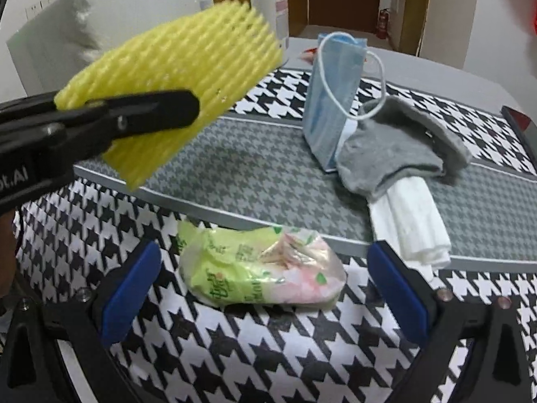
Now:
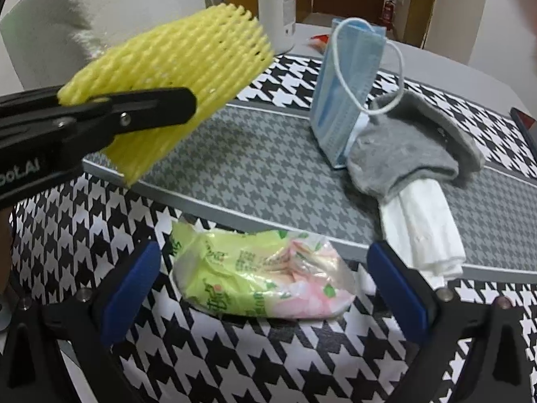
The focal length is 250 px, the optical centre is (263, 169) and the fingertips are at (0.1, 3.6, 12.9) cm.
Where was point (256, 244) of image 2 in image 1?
[254, 239]
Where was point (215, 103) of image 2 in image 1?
[220, 106]
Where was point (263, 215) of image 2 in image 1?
[260, 216]
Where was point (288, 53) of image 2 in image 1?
[282, 66]
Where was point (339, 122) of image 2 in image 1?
[329, 129]
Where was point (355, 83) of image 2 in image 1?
[341, 92]
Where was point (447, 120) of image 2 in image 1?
[432, 121]
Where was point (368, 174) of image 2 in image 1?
[357, 175]
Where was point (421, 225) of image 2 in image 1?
[407, 218]
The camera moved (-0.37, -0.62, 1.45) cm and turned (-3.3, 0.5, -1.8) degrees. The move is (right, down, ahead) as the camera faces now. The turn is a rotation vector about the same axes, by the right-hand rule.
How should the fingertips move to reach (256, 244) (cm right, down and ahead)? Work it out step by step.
Same point in image 1: (254, 239)
Lens distortion: small
Corrected for the turn = (254, 239) rotated by (3.3, -0.5, 1.8) degrees = (250, 223)
Shift in y = 223 - 244 = -21 px
Pixels from centre = 223 - 169 = 54 px
Depth = (focal length × move down - pixels from centre × move ahead) / shift = (250 × (-0.62) - 54 × 1.45) / (-21) = (-155 - 78.3) / (-21) = -233.3 / (-21) = 11.1 cm
Right of the camera ≈ -0.3 cm
Down from the camera ≈ 3.5 cm
From the fingertips = (right, down, depth) - fingertips = (-0.3, 3.5, 11.1) - (0.1, 3.6, 12.9) = (-0.4, -0.1, -1.8) cm
Is that point where the fingertips would close? yes
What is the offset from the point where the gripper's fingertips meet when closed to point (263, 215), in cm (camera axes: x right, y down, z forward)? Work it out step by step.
Same point in image 1: (260, 216)
Lens distortion: small
Corrected for the turn = (260, 216) rotated by (3.3, -0.5, 1.8) degrees = (257, 201)
Shift in y = 201 - 215 = -14 px
Pixels from centre = 201 - 169 = 32 px
Depth = (focal length × move down - pixels from centre × move ahead) / shift = (250 × (-0.62) - 32 × 1.45) / (-14) = (-155 - 46.4) / (-14) = -201.4 / (-14) = 14.4 cm
Right of the camera = (x - centre x) × depth / focal length = (263 - 263) × 14.4 / 250 = 0.0 cm
Down from the camera = (y - centre y) × depth / focal length = (215 - 169) × 14.4 / 250 = 2.6 cm
From the fingertips = (right, down, depth) - fingertips = (0.0, 2.6, 14.4) - (0.1, 3.6, 12.9) = (-0.1, -1.0, 1.5) cm
Is that point where the fingertips would close? no
